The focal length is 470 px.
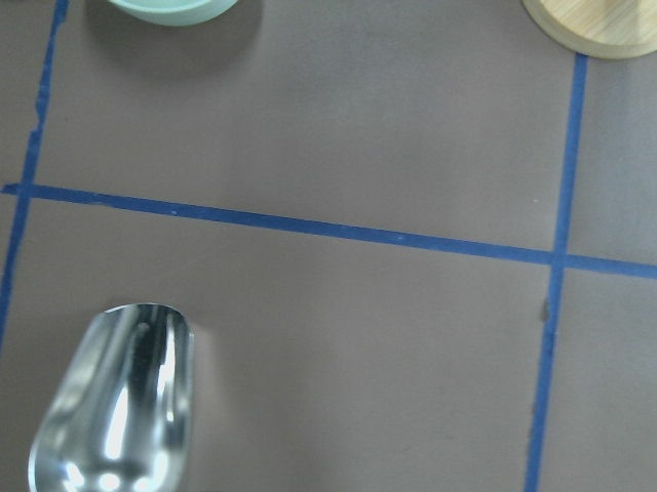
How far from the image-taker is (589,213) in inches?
14.03

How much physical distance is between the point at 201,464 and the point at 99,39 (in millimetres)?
329

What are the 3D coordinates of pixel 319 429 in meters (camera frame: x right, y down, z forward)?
(-0.007, 0.135, 0.346)

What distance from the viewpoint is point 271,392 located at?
347 mm

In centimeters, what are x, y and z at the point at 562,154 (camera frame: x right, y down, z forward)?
(17.6, -6.8, 35.9)

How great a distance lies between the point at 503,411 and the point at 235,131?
0.287 meters

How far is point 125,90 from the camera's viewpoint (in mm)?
360

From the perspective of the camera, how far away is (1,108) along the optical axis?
0.359 meters

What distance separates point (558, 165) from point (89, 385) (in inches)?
14.87

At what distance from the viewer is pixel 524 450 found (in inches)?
13.59

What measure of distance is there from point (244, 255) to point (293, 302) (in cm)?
5.0

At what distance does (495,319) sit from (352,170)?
15.3 centimetres

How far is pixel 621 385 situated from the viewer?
34.9 centimetres

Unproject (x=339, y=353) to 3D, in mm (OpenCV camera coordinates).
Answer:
(7, 80, 349)

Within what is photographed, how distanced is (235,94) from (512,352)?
28.3cm

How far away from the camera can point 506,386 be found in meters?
0.348

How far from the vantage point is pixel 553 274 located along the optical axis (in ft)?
1.159

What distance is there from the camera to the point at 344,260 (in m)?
0.353
